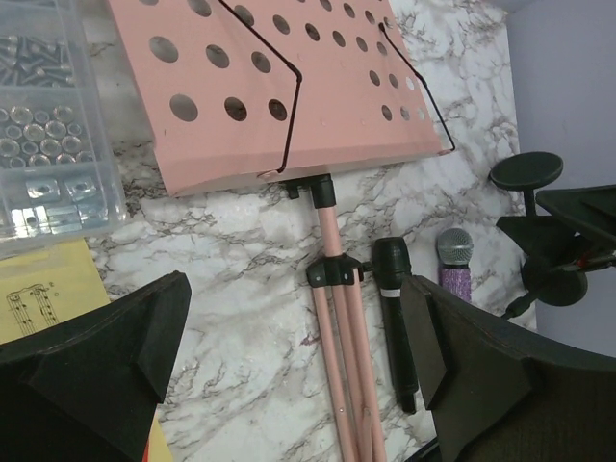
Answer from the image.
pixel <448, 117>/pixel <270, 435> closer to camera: Pixel <270, 435>
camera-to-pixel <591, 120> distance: 0.698 m
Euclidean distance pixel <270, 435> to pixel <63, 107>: 0.344 m
